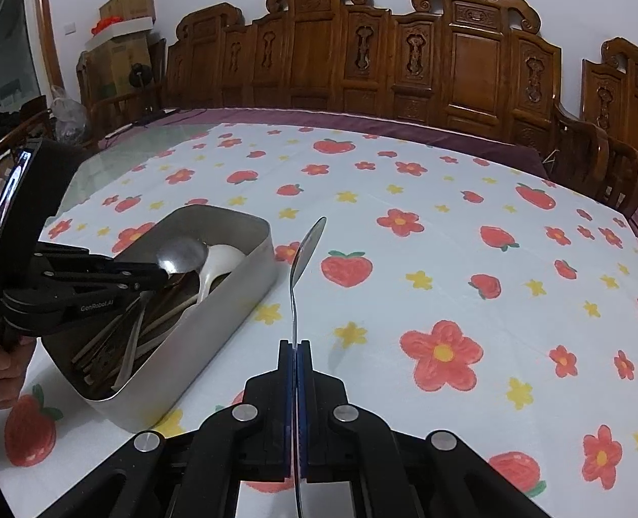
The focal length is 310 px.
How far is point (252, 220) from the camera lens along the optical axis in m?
0.279

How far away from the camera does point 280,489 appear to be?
15.0 centimetres

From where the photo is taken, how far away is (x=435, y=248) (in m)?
0.324

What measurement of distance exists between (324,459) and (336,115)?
129.0 centimetres

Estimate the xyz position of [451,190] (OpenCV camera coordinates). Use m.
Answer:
(0.198, -0.103, 0.431)

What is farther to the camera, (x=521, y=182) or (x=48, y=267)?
(x=521, y=182)

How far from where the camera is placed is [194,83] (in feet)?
5.002

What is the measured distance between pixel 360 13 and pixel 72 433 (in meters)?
1.508

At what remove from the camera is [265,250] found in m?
0.255

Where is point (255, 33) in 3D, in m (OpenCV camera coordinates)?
(-0.292, -1.144, 1.251)

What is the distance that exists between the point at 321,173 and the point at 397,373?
342mm

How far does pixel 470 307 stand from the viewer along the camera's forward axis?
25.9 centimetres

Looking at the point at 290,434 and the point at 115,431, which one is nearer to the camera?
the point at 290,434

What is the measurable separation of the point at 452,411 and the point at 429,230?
0.219 metres

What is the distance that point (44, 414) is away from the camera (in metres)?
0.165

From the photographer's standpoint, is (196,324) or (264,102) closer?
(196,324)

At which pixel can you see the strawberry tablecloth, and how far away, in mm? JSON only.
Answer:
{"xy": [448, 287], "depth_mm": 278}

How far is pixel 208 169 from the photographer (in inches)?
20.28
